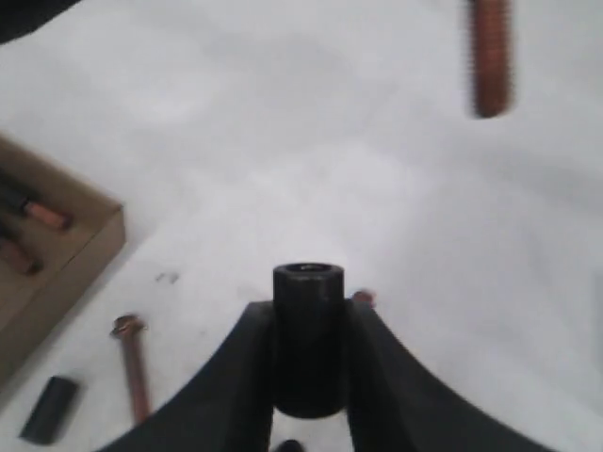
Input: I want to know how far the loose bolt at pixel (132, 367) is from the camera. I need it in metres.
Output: 0.328 m
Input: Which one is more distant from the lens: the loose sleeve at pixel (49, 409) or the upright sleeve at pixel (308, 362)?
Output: the loose sleeve
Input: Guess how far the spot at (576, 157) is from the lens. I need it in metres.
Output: 0.577 m
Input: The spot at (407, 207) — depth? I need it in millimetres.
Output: 521 mm
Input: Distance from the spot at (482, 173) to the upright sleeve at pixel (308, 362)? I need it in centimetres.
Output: 53.3 cm
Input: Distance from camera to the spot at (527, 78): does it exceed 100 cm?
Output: no
